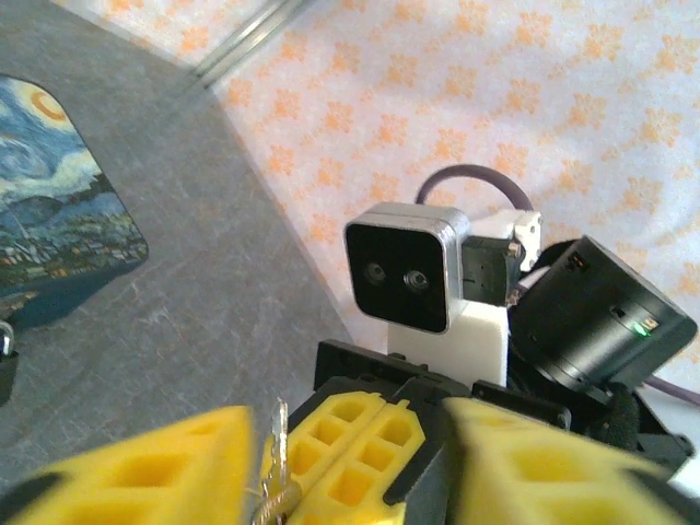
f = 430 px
In terms of distance to the camera, which is greater: point (307,248) or point (182,368)?
1) point (307,248)
2) point (182,368)

1

In terms of distance to the camera, which is greater: point (330,81) or point (348,443)?
1) point (348,443)
2) point (330,81)

2

In terms of distance to the camera, which is greater: point (53,381) or point (606,71)?
1) point (606,71)
2) point (53,381)

1

In three-dimensional space, how far apart are point (330,81) and point (67,179)?
1) 1135 mm
2) 552 mm
3) 269 mm

2

What's the as-the-crow-flies distance from point (307,248) to point (606,71)?
1) 519 mm
2) 979 mm
3) 3479 mm
4) 1846 mm

1

From this vantage point, how far off is point (67,179)?
1) 146 mm
2) 388 mm
3) 238 mm

3

